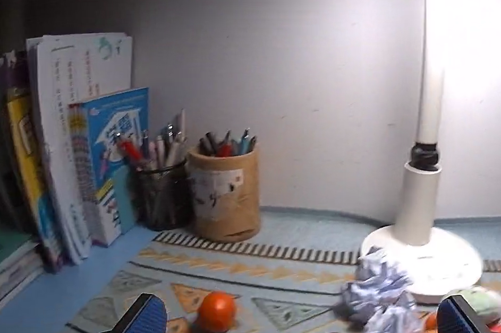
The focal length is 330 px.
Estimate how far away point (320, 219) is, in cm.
49.8
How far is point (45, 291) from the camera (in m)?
0.312
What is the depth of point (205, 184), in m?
0.407
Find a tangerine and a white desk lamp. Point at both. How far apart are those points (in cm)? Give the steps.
Tangerine: pixel (218, 312), depth ≈ 27.3 cm
White desk lamp: pixel (425, 257), depth ≈ 37.4 cm
Gap in the image plane ≈ 22.8 cm
Depth gap = 37.4 - 27.3 = 10.1 cm
Straight-line distance = √(gap in the image plane² + depth gap²) = √(22.8² + 10.1²) = 24.9 cm
